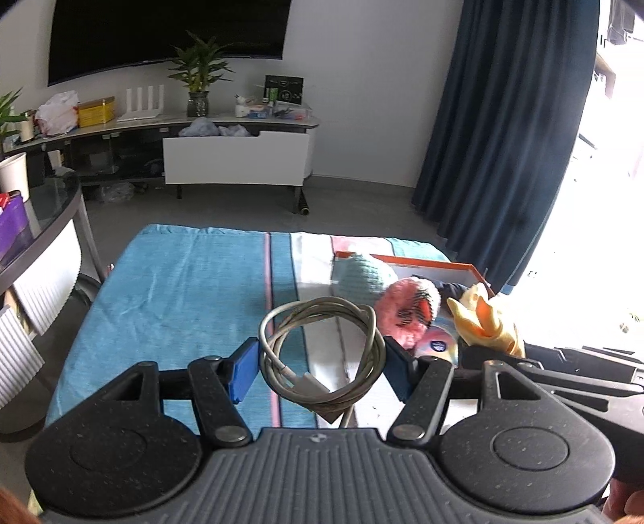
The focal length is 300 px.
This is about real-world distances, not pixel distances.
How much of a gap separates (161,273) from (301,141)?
80.1 centimetres

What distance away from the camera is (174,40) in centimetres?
81.2

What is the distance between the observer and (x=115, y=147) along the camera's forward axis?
885mm

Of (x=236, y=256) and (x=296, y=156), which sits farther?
(x=296, y=156)

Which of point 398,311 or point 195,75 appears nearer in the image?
point 398,311

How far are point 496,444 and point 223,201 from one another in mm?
1354

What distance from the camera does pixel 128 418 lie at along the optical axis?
0.055 meters

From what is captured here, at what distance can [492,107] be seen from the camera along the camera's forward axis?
912 mm

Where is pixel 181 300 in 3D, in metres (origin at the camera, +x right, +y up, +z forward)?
(-0.169, -0.030, 0.311)

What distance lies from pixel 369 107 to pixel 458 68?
47.0 centimetres

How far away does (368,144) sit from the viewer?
53.60 inches

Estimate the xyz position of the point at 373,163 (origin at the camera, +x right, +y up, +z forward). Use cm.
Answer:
(21.9, 55.4, 143.5)

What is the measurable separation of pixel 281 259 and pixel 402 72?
48.92 inches

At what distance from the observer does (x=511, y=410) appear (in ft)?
0.202

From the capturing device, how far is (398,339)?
10.91 inches

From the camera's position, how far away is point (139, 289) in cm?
30.4

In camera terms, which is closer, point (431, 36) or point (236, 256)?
point (236, 256)
